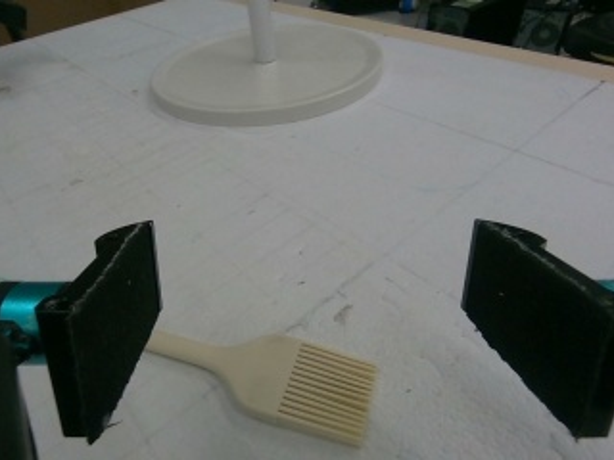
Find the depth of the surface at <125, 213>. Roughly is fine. 0.23 metres or so.
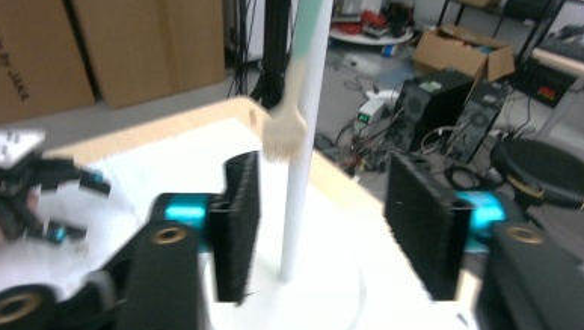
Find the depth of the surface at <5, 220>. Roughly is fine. 0.36 metres or so.
